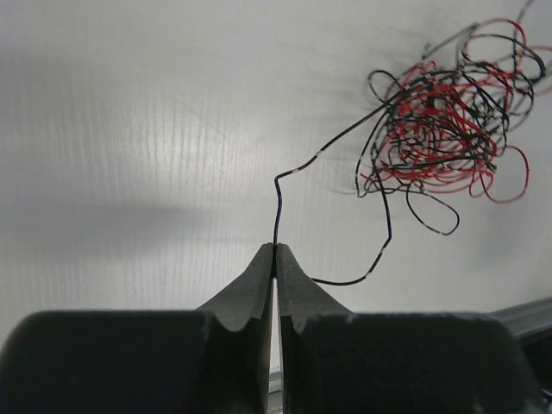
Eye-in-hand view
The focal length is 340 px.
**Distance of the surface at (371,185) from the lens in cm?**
25.0

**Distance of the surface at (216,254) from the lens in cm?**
20.9

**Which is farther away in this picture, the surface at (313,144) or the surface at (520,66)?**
surface at (520,66)

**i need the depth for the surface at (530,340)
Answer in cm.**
41.7

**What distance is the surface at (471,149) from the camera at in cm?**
25.9

